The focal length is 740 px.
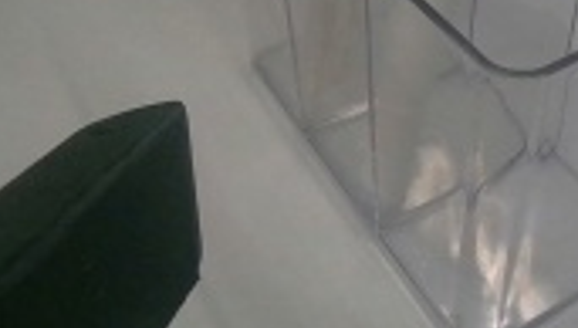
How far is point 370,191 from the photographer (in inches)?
7.13

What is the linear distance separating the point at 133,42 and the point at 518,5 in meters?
0.142

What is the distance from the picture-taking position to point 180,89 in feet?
0.779

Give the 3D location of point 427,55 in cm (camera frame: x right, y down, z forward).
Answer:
(2.3, -1.8, 12.0)

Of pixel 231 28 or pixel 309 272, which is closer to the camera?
pixel 309 272

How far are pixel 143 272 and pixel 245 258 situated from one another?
0.374 ft

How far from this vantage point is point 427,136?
0.133 m

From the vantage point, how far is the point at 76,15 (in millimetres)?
267

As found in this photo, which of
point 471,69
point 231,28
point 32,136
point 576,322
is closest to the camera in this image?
point 471,69

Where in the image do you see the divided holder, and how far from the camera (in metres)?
(491,18), 0.155 metres

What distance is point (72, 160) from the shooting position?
0.250 feet

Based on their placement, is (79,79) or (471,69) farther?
(79,79)

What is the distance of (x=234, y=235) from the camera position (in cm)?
19.9

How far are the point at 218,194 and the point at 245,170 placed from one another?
0.011m

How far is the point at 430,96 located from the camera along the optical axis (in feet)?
0.410

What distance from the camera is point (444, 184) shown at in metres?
0.136

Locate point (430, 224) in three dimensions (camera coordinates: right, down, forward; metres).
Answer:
(0.029, 0.013, 0.152)
